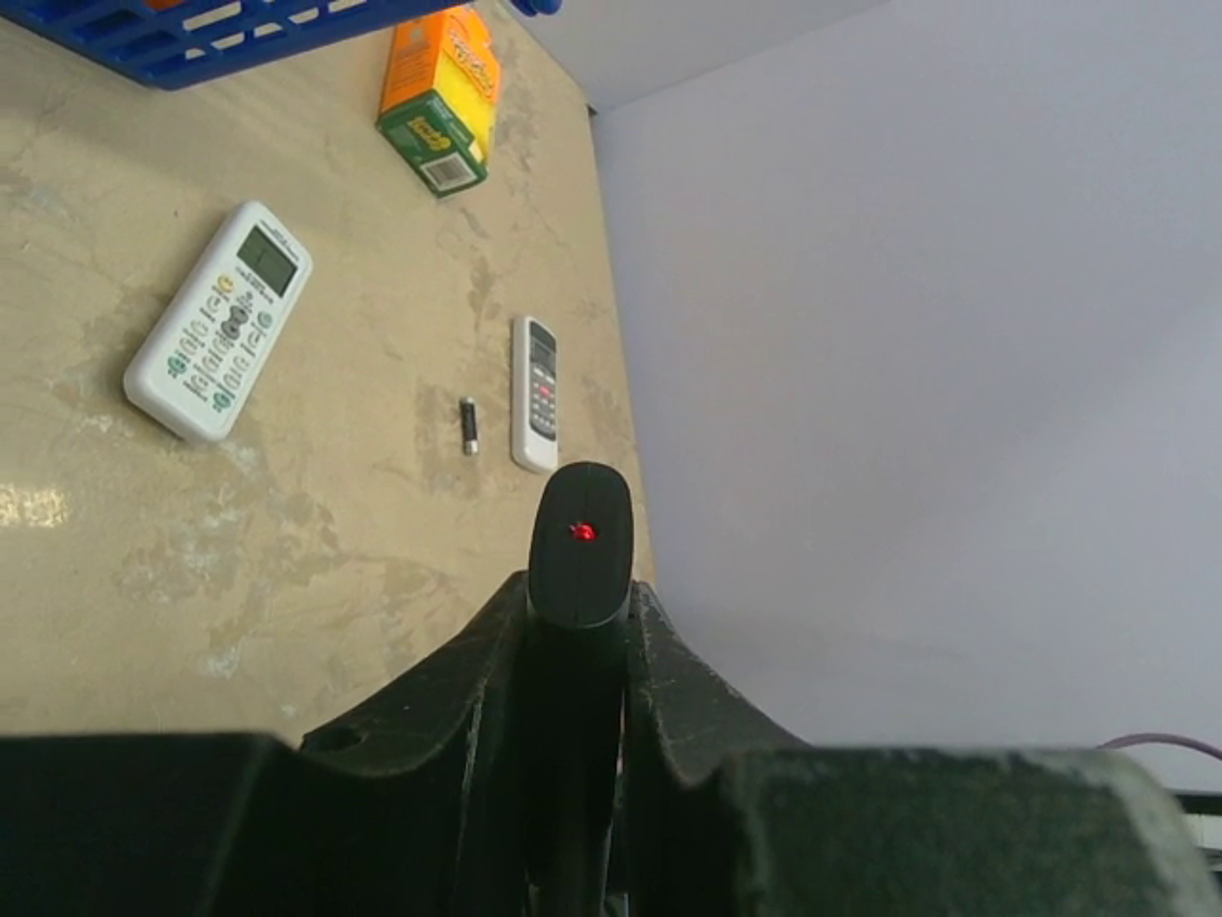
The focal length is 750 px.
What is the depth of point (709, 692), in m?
0.09
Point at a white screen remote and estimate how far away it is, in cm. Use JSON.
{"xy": [193, 373], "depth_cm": 33.2}
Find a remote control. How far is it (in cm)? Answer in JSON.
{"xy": [537, 449], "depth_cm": 61.8}
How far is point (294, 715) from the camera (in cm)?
37.7
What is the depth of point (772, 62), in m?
0.86
